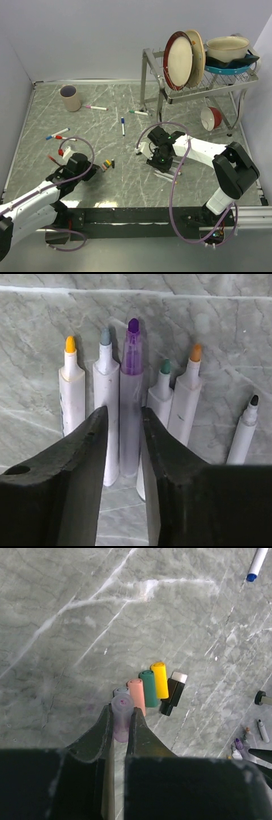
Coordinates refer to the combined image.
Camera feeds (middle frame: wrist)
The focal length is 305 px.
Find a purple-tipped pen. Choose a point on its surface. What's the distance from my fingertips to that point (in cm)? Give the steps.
Where the fingertips would meet: pixel (123, 413), depth ≈ 14.9 cm
Purple-tipped pen: pixel (131, 378), depth ≈ 14.3 cm
Ahead = object depth − fingertip depth = 14.3 − 14.9 = -0.6 cm
Right of the fingertips ≈ 0.4 cm
Down from the fingertips ≈ -1.8 cm
Distance = √(ahead² + right² + down²) = √((-0.6)² + 0.4² + (-1.8)²) = 1.9 cm
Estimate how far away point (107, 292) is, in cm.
12.5
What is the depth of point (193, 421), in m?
0.160
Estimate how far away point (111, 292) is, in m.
0.126
